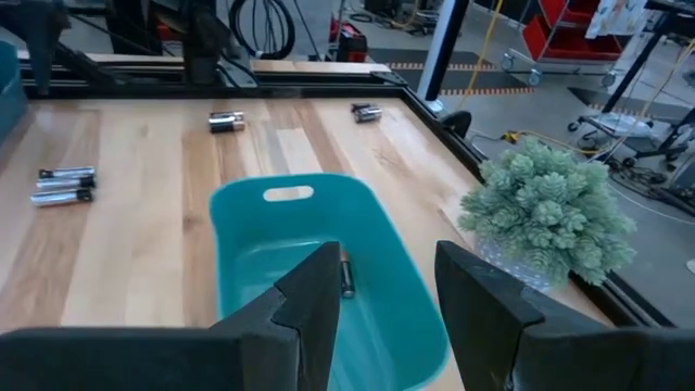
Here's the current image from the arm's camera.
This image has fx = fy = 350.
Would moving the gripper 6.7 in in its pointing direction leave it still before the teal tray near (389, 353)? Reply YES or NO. NO
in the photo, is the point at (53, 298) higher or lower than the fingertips lower
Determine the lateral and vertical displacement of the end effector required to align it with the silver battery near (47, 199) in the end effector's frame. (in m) 0.318 m to the left / 0.070 m down
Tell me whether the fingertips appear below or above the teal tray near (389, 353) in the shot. above
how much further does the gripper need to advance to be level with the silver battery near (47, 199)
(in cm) approximately 23.2 cm
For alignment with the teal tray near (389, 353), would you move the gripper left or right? right
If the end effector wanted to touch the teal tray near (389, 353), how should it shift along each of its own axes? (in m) 0.020 m to the right / 0.165 m down / 0.129 m forward
